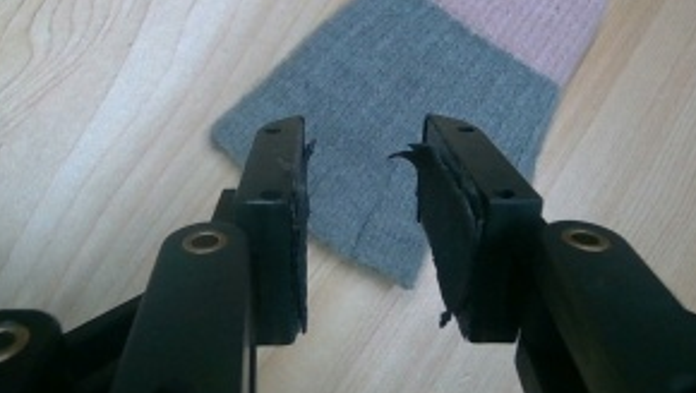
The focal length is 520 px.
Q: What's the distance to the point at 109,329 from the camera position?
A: 7.2 cm
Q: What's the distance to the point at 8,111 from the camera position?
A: 18.2 cm
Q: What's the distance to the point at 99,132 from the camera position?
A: 18.6 cm
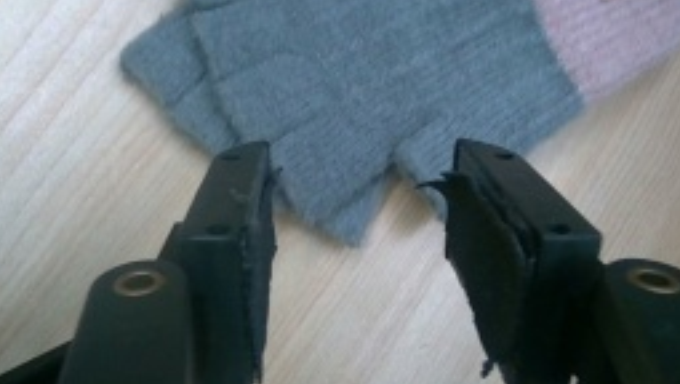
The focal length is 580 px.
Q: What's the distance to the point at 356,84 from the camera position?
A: 18.9 cm
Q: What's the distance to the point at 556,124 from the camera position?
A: 19.5 cm
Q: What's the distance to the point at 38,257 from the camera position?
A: 16.0 cm
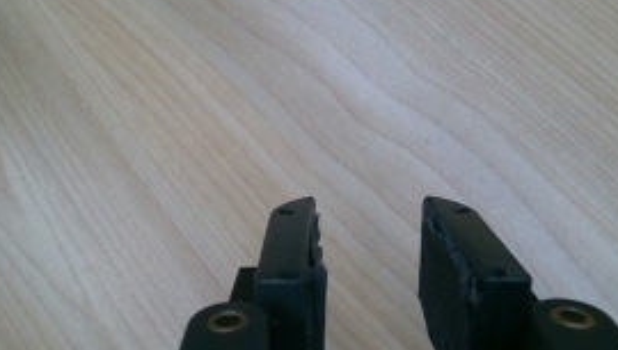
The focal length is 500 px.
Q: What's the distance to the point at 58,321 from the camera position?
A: 15.4 cm
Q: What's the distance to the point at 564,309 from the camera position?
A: 6.9 cm
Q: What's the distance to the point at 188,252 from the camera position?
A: 15.9 cm
